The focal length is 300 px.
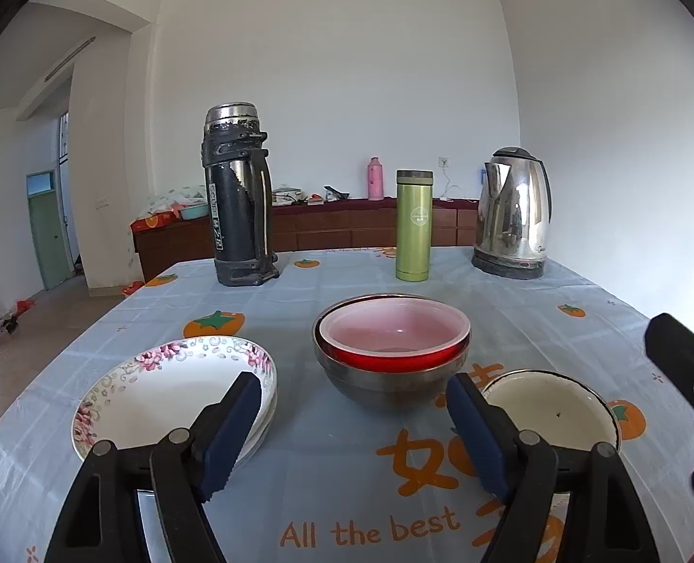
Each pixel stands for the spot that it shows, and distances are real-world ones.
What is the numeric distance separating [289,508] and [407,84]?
2758mm

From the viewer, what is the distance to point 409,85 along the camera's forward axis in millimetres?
2108

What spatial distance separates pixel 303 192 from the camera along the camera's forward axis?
246.6 centimetres

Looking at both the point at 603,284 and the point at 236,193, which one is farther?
the point at 603,284

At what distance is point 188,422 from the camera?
0.198 m

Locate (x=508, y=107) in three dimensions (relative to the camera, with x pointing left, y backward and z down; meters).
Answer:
(-1.484, -2.096, -1.654)

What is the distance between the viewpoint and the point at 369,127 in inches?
89.07

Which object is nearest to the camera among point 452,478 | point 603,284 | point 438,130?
point 452,478

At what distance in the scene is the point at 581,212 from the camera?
61.49 inches

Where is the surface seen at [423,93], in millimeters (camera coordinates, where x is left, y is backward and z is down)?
(-655, -2126, -1653)

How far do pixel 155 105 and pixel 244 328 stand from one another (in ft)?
10.467

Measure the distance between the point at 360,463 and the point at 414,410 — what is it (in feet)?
0.218

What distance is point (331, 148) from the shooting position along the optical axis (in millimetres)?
2335

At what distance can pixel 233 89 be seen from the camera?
213.7 centimetres

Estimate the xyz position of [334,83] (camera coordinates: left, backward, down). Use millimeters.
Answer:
(116, -2127, -1714)

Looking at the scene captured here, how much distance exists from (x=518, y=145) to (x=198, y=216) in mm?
2978

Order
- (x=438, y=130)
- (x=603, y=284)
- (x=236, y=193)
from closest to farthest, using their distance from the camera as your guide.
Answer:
(x=236, y=193) → (x=603, y=284) → (x=438, y=130)

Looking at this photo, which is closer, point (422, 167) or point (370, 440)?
point (370, 440)

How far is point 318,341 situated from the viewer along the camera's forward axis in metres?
0.216

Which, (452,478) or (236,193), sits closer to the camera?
(452,478)

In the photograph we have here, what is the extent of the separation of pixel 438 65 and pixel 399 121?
69.9cm

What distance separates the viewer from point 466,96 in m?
2.104

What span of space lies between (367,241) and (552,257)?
1533 mm
